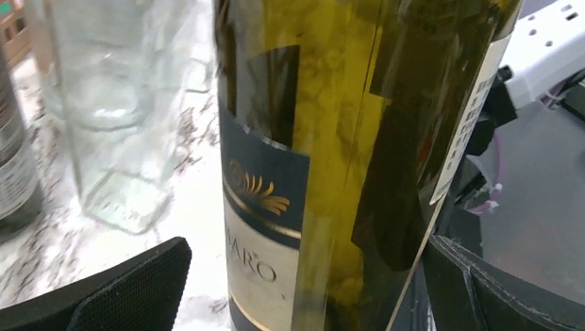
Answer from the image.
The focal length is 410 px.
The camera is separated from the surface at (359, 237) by 94 millimeters.
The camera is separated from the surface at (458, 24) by 69 millimeters.
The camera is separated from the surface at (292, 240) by 95 millimeters.
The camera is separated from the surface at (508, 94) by 352 millimeters.
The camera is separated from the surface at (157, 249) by 129 millimeters.
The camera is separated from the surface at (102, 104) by 378 millimeters.
